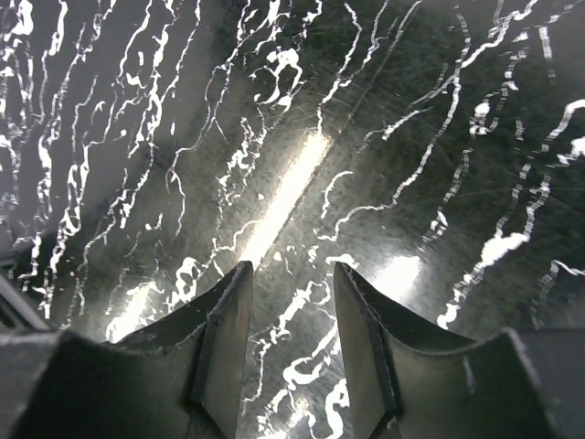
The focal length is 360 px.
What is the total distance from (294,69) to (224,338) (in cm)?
21.8

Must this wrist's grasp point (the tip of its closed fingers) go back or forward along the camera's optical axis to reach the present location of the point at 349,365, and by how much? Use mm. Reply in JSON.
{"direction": "back", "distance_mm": 39}

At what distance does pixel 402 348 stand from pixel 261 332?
25.4 centimetres

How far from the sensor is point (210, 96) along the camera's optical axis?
0.288m

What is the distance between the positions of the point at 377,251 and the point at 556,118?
0.428ft

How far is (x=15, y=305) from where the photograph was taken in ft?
1.475

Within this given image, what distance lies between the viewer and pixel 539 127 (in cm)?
20.3

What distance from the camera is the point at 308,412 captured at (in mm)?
295

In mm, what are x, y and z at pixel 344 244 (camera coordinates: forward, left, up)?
(261, -35, -15)

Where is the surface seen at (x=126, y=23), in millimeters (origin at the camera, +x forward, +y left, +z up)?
(312, 150, 176)

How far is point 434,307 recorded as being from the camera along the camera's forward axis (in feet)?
0.794

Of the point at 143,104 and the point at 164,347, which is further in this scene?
the point at 143,104

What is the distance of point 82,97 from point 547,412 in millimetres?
415

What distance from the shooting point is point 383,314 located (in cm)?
9.0

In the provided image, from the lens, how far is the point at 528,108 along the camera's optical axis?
204mm

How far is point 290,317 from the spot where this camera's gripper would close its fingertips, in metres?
0.150

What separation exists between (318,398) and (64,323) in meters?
0.315

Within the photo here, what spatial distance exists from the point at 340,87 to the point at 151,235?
0.712 feet

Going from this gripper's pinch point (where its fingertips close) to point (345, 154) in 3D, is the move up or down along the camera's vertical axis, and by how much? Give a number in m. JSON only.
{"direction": "up", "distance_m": 0.068}

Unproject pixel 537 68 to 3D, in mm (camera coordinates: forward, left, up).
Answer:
(200, -136, 88)

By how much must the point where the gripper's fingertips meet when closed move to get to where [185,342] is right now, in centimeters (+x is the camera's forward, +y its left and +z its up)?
(-8.0, 2.0, -0.4)

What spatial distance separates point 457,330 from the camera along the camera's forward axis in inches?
9.37

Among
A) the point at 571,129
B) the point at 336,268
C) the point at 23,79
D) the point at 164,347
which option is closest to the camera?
the point at 164,347

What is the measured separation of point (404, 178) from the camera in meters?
0.238

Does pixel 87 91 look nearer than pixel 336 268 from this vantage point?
No

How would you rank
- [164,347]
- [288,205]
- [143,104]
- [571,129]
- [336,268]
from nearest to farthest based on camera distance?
[164,347]
[336,268]
[571,129]
[288,205]
[143,104]

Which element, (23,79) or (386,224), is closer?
(386,224)
